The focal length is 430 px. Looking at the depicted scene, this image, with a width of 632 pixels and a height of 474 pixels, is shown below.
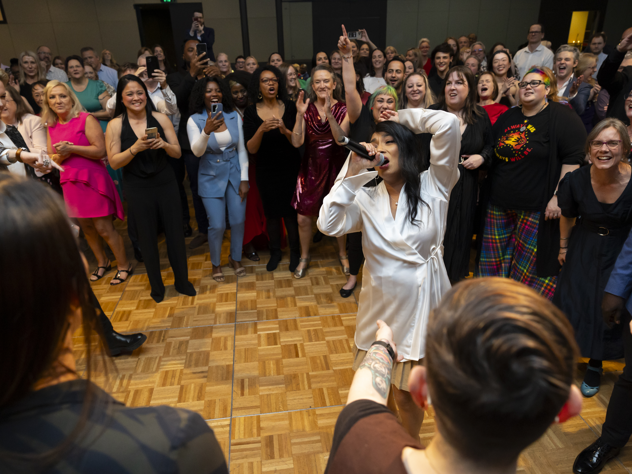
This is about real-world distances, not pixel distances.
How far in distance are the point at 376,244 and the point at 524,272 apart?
1.61 meters

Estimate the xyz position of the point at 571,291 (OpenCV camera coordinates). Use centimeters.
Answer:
(140, 30, 234)

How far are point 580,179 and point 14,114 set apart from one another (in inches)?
157

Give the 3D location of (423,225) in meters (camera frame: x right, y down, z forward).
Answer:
(0.43, -0.05, 1.71)

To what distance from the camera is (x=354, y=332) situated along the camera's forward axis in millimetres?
2726

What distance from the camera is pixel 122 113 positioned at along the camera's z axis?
3042 mm

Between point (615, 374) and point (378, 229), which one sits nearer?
point (378, 229)

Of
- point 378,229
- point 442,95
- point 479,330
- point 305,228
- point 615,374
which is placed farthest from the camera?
point 305,228

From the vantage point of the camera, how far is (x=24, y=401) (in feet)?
1.93

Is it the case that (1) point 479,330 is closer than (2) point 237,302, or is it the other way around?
(1) point 479,330

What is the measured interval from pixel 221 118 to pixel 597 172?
238cm

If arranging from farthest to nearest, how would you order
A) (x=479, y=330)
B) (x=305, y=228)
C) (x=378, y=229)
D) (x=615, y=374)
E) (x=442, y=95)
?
(x=305, y=228) > (x=442, y=95) > (x=615, y=374) > (x=378, y=229) > (x=479, y=330)

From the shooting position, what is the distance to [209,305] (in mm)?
3282

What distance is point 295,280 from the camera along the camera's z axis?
3.66 m

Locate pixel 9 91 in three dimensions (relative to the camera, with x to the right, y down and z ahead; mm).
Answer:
(-2410, -1147, 3376)

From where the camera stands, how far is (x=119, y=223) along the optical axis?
16.3ft

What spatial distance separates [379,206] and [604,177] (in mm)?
1254

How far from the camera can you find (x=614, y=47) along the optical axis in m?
7.78

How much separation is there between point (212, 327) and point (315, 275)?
106 cm

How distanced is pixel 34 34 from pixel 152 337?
26.9 feet

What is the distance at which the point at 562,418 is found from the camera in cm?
67

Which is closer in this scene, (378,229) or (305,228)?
(378,229)

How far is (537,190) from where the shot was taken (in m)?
2.73
